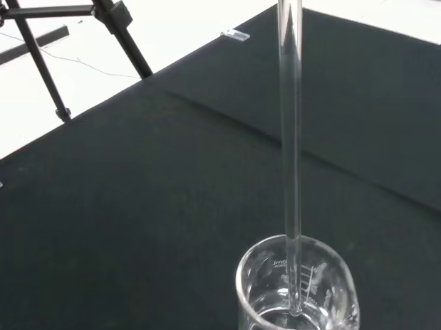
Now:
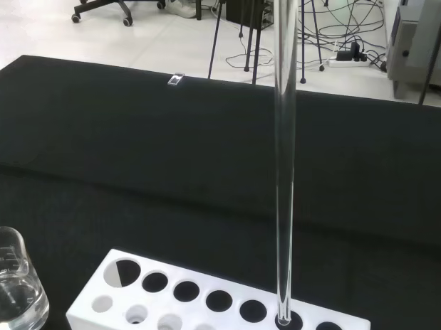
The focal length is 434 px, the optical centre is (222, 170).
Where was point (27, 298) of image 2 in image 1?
out of view
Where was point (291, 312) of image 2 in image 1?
out of view
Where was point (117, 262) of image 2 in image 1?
out of view
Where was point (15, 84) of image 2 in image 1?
[272, 36]
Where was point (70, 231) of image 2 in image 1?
[350, 245]
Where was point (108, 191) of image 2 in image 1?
[397, 201]
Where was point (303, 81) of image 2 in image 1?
out of view
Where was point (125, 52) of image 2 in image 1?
hidden
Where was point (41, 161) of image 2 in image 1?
[306, 136]
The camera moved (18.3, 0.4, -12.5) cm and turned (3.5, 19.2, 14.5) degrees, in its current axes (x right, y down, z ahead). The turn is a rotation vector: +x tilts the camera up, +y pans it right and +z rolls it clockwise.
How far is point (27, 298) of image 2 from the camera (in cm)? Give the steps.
Match in image 1: out of view, so can't triangulate
Estimated depth ≈ 41.1 cm
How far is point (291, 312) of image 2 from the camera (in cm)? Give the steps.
Match in image 1: out of view, so can't triangulate
Estimated depth ≈ 35.1 cm
